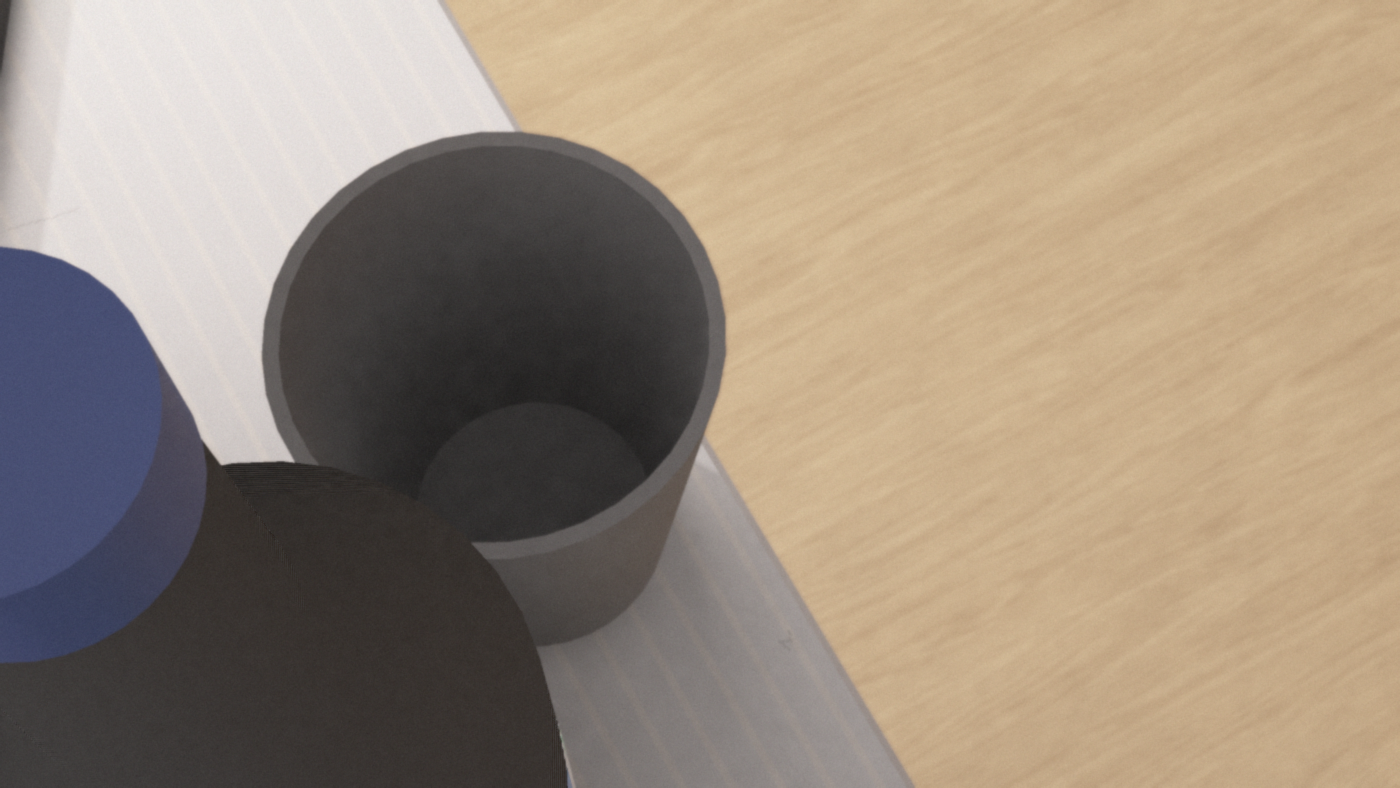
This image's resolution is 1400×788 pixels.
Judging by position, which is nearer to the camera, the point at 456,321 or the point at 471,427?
the point at 456,321

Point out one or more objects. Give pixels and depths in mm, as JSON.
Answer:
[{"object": "cup", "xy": [507, 358], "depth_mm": 478}]

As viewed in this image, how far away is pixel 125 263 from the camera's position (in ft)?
1.684

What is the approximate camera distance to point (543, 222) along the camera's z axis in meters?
0.432

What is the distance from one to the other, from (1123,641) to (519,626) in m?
1.191

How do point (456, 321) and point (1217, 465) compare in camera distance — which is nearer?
point (456, 321)

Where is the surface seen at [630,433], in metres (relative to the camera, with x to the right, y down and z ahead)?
(-0.015, 0.008, 0.487)

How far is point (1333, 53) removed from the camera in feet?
5.216

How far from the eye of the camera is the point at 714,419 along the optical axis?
1491mm

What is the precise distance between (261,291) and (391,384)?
2.69 inches

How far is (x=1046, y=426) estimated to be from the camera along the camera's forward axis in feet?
4.884

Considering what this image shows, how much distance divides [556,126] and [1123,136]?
15.44 inches

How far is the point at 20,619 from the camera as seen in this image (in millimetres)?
177

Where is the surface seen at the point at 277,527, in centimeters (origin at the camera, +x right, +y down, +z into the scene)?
(-4.6, 1.4, 24.4)

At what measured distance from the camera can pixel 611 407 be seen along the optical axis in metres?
0.486

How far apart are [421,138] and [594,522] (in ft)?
0.554

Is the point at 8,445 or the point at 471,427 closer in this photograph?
the point at 8,445

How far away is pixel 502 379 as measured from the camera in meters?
0.485
